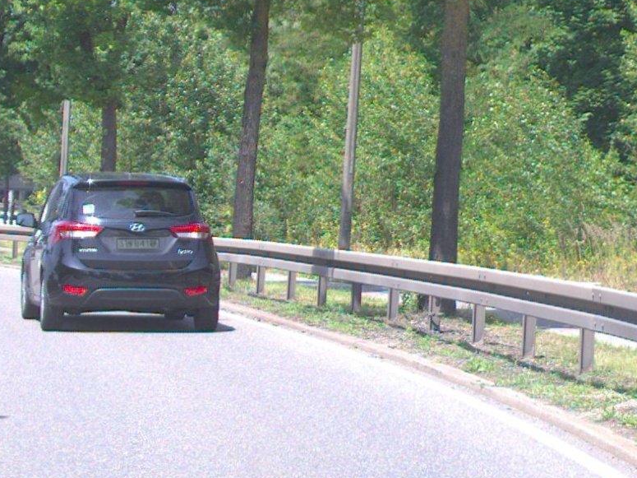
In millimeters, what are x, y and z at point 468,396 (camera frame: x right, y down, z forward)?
(1036, 1081, 19364)

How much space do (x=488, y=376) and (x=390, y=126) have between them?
38.1 meters

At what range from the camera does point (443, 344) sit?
24.3m

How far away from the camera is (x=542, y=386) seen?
1957 centimetres

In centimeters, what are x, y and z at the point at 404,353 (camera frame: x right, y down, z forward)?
(74, 97, 2407)

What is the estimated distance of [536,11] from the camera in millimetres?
68734

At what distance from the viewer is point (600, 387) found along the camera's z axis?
18836 mm

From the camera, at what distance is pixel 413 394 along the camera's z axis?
1982 centimetres

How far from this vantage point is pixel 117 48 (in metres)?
53.4

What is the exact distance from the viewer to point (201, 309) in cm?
2737

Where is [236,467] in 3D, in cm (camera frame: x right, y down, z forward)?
(-43, 120, 1490)

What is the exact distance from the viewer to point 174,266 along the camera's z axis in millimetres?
27210

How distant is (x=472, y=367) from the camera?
71.4 feet
